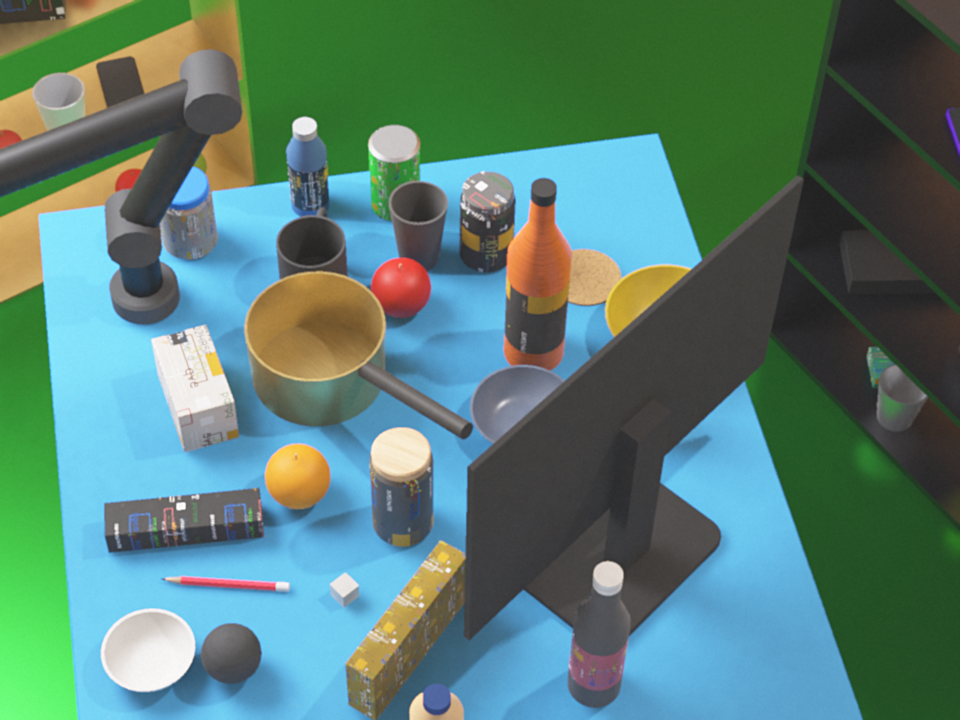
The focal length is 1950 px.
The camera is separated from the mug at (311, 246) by 2.5 m.
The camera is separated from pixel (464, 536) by 2.3 m.
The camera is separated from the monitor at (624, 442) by 2.1 m.
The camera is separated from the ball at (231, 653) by 2.1 m.
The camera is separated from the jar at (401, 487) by 2.2 m.
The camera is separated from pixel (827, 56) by 3.0 m.
